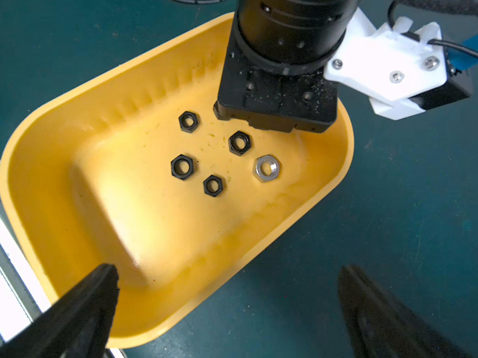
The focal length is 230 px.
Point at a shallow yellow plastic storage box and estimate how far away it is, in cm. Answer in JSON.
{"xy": [97, 202], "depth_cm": 21.4}
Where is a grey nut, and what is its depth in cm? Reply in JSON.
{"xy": [275, 166], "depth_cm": 23.9}
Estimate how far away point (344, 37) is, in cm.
12.8
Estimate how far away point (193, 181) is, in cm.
23.2
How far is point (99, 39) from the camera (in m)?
0.255
